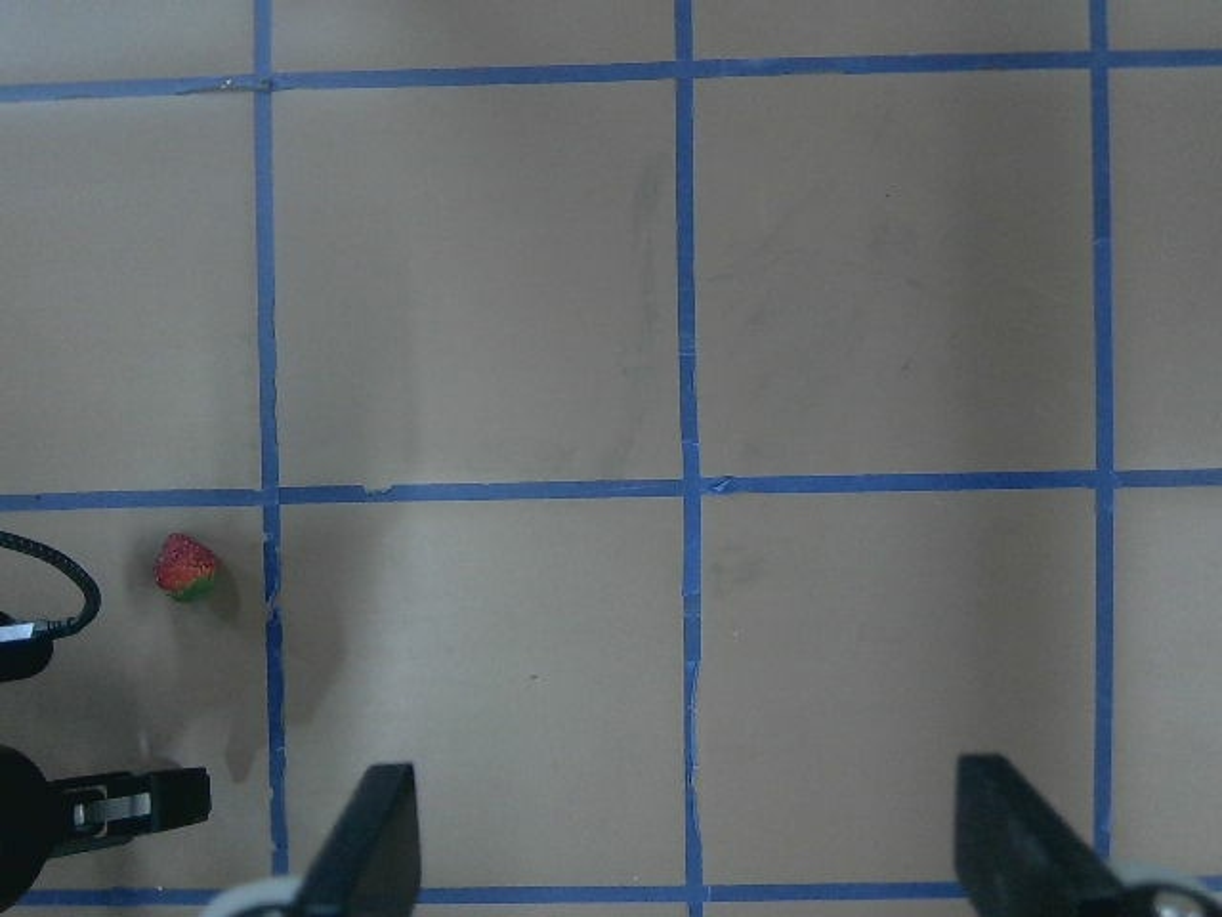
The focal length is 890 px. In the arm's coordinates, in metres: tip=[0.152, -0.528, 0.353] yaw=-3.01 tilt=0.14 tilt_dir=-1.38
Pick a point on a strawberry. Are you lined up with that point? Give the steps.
Strawberry: at (184, 568)
Where the gripper would land: (648, 583)
Gap right in the image ≈ -0.255 m
Gap up in the image ≈ 0.017 m
Image right, in the arm's axes = (cos(yaw), sin(yaw)) = (cos(-3.01), sin(-3.01)) = (-0.991, -0.131)
Image up, in the arm's axes = (-sin(yaw), cos(yaw)) = (0.131, -0.991)
Move = gap right * image right + gap up * image up = -0.255 * (-0.991, -0.131) + 0.017 * (0.131, -0.991) = (0.255, 0.017) m
New position = tip + move = (0.152, -0.528) + (0.255, 0.017) = (0.407, -0.511) m
Length of the move = sqrt(0.255^2 + 0.017^2) = 0.256 m
Lined up (within 0.02 m)? 0.256 >= 0.02, so no
